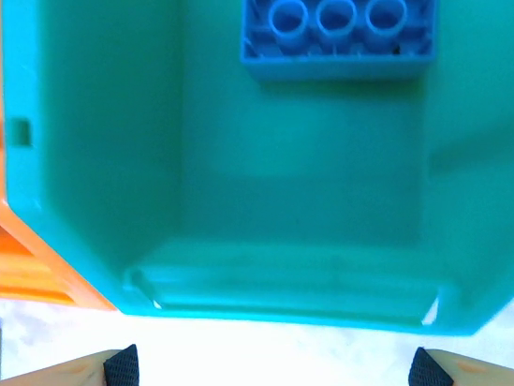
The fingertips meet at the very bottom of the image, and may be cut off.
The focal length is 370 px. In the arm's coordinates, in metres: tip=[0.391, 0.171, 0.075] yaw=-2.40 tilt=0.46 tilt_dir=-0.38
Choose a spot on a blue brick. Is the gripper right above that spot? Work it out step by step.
Blue brick: pixel (338, 28)
Spot straight below the gripper: (289, 334)
Gap right in the picture: about 0.015 m
Gap up in the picture: about 0.103 m
Picture right, in the arm's axes = (cos(yaw), sin(yaw)) = (cos(-2.40), sin(-2.40)) = (-0.737, -0.675)
Picture up, in the arm's axes = (-sin(yaw), cos(yaw)) = (0.675, -0.737)
Move = gap right * picture right + gap up * picture up = 0.015 * (-0.737, -0.675) + 0.103 * (0.675, -0.737) = (0.058, -0.086) m
Goal = tip + move = (0.391, 0.171) + (0.058, -0.086) = (0.449, 0.085) m
Length of the move = sqrt(0.058^2 + (-0.086)^2) = 0.104 m
Lined up (within 0.02 m)? 0.104 >= 0.02, so no
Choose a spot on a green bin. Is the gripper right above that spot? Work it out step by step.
Green bin: pixel (93, 141)
Spot straight below the gripper: (289, 334)
Gap right in the picture: about -0.049 m
Gap up in the picture: about 0.059 m
Picture right, in the arm's axes = (cos(yaw), sin(yaw)) = (cos(-2.40), sin(-2.40)) = (-0.737, -0.675)
Picture up, in the arm's axes = (-sin(yaw), cos(yaw)) = (0.675, -0.737)
Move = gap right * picture right + gap up * picture up = -0.049 * (-0.737, -0.675) + 0.059 * (0.675, -0.737) = (0.076, -0.010) m
Goal = tip + move = (0.391, 0.171) + (0.076, -0.010) = (0.467, 0.161) m
Length of the move = sqrt(0.076^2 + (-0.010)^2) = 0.077 m
Lined up (within 0.02 m)? 0.077 >= 0.02, so no
